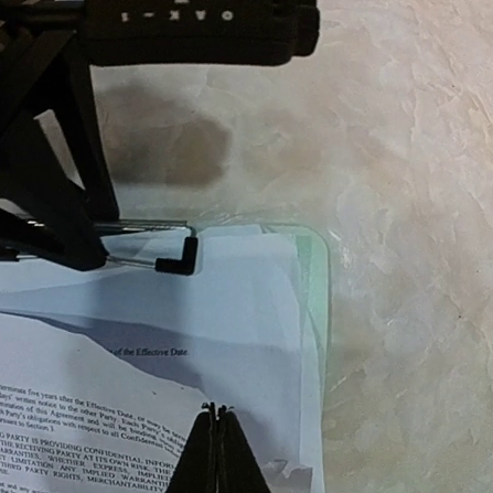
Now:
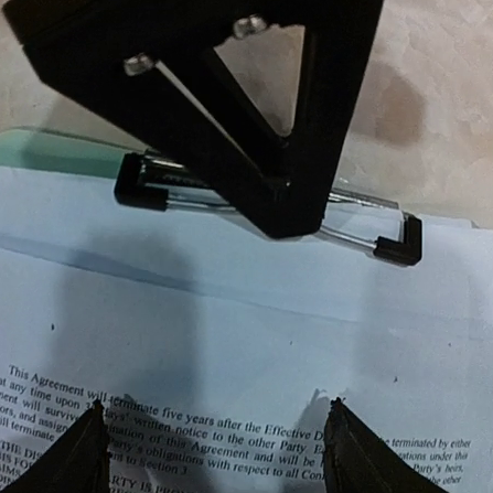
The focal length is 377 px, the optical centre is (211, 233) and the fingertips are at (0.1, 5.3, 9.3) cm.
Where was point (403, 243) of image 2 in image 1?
[180, 259]
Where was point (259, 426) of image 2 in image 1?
[82, 401]
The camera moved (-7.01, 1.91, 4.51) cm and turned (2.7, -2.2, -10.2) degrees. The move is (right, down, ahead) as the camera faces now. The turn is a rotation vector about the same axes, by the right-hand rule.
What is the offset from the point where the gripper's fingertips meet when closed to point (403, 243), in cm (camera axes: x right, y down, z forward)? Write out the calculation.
In image 1: (180, 259)
Lens distortion: too large to triangulate
Depth by eye ≈ 10.8 cm
Right of the camera ≈ 6.0 cm
Down from the camera ≈ 0.3 cm
Offset = (right, down, depth) - fingertips = (6.0, 0.3, 10.8) - (0.1, 5.3, 9.3) = (5.9, -5.0, 1.5) cm
Would closing now pinch that exact spot? no
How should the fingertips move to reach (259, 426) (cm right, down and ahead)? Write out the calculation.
In image 1: (82, 401)
Lens distortion: too large to triangulate
Depth by eye ≈ 9.8 cm
Right of the camera ≈ 1.4 cm
Down from the camera ≈ 5.5 cm
Offset = (right, down, depth) - fingertips = (1.4, 5.5, 9.8) - (0.1, 5.3, 9.3) = (1.3, 0.2, 0.5) cm
Would closing now pinch that exact spot? yes
